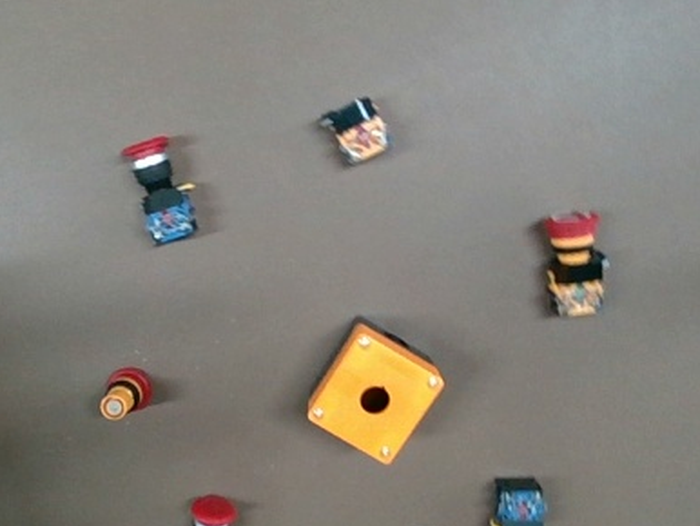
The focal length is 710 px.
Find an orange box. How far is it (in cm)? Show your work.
Position in the image: (376, 390)
Edge pixels: (330, 366), (419, 418)
Size in pixels = sqrt((419 - 330)**2 + (418 - 366)**2) = 103 px
True size ~ 7.6 cm
Distance = focal length * true size / size in pixels = 710 * 7.6 / 103 = 52.4 cm
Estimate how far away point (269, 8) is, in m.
0.522
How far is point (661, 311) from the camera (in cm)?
54.2
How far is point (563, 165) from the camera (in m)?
0.526
